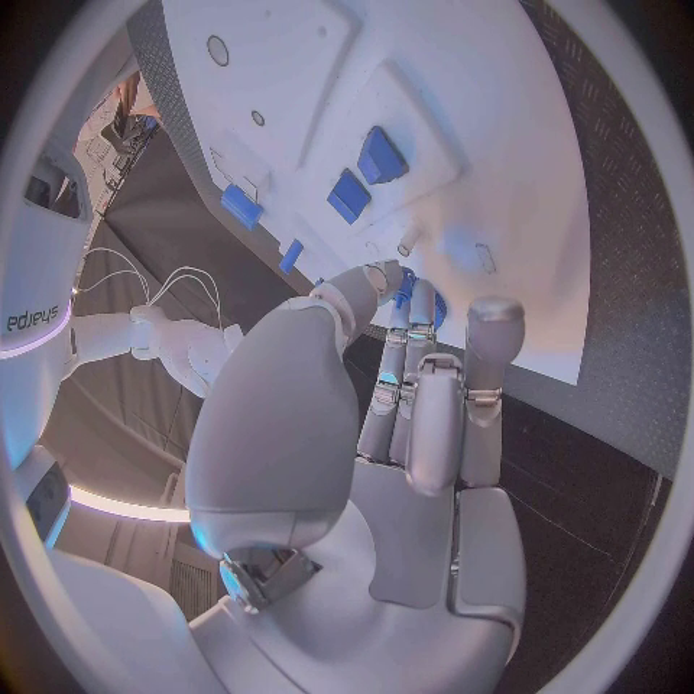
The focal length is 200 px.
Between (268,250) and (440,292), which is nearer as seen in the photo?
(440,292)

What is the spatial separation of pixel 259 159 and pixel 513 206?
0.684 ft

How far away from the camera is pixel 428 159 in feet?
0.224

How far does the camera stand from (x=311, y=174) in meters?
0.129

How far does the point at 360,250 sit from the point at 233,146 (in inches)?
6.15

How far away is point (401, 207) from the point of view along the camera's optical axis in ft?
0.337

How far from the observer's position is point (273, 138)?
0.359 ft

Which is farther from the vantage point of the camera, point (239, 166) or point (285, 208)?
point (285, 208)

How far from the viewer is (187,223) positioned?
3.011ft

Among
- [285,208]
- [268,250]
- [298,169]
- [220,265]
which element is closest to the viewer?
[298,169]

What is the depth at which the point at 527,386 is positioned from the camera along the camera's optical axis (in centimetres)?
17.3

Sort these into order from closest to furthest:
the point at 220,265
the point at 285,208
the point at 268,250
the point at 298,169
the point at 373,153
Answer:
the point at 373,153
the point at 298,169
the point at 285,208
the point at 268,250
the point at 220,265

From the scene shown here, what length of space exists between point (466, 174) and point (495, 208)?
0.020 meters

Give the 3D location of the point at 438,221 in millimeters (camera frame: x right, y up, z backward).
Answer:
(53, 60, -102)

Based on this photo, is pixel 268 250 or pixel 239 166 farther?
pixel 268 250

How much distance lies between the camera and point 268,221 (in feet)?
0.899

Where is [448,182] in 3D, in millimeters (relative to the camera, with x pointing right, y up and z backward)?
(45, 60, -71)

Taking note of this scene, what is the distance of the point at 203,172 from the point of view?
266 millimetres

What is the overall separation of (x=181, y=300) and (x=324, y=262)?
1.216 meters

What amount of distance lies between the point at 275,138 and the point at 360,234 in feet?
0.311

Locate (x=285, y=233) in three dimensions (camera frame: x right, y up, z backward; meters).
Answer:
(-0.097, 0.137, -0.265)

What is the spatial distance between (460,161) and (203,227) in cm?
145.5

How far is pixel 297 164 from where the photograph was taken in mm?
120
